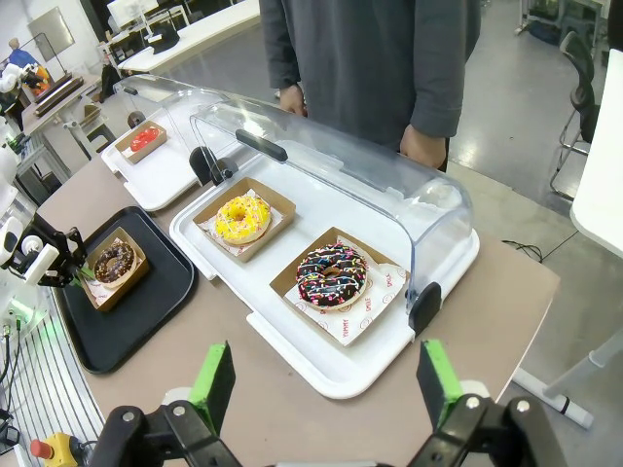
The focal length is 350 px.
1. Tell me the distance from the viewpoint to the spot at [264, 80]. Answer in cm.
approximately 277.5 centimetres
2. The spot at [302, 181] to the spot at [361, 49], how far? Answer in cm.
approximately 25.9 centimetres
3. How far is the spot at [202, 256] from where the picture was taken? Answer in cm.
approximately 55.9 centimetres
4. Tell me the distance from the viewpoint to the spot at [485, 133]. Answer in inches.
approximately 72.7 inches
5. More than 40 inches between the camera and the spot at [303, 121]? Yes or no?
no
